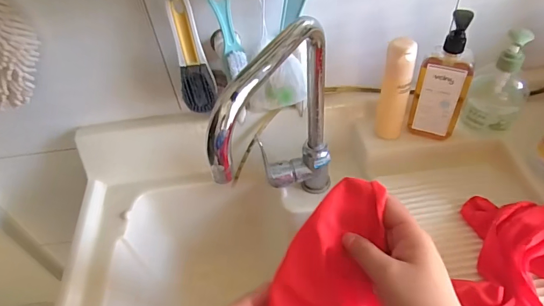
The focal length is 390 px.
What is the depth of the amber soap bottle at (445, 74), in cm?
56.8
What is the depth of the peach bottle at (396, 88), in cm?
58.8
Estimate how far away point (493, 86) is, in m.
0.539
